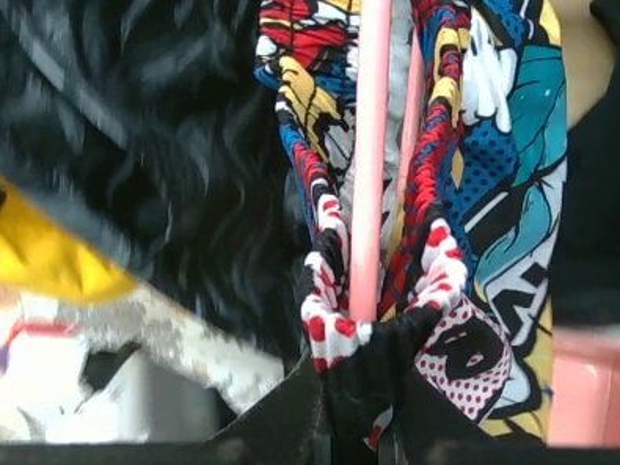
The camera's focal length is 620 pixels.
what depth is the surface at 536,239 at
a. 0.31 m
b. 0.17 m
b.
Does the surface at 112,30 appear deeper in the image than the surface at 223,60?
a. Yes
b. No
b.
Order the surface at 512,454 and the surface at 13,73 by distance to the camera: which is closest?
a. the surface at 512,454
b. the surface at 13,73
a.
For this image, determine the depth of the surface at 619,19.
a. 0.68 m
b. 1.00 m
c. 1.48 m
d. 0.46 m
d.
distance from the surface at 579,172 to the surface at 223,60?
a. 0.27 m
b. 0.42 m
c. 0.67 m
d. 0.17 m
a.
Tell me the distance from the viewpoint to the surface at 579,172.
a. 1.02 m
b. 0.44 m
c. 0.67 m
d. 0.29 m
b.
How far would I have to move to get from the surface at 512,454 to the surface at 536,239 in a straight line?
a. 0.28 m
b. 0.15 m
b.
